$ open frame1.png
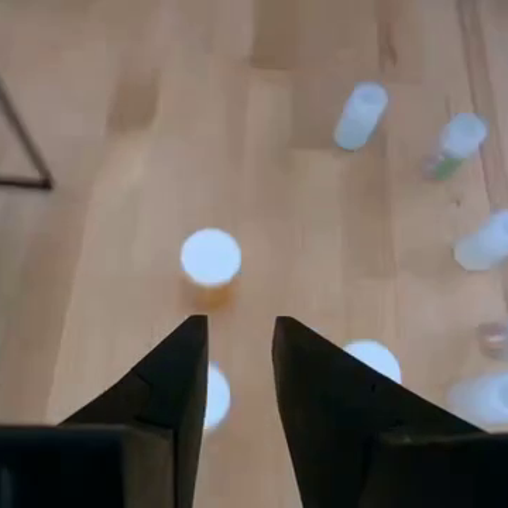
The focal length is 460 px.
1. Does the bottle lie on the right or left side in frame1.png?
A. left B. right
B.
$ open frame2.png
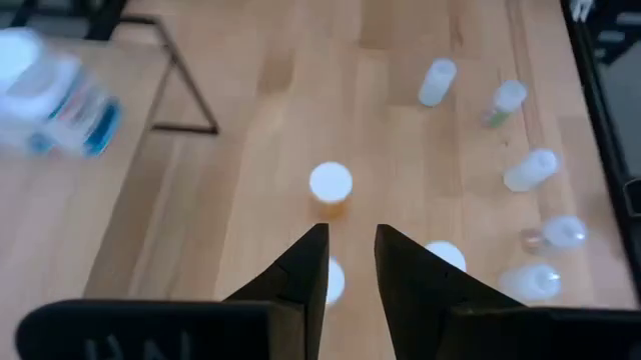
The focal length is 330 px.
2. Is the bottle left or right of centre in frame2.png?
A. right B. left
A.
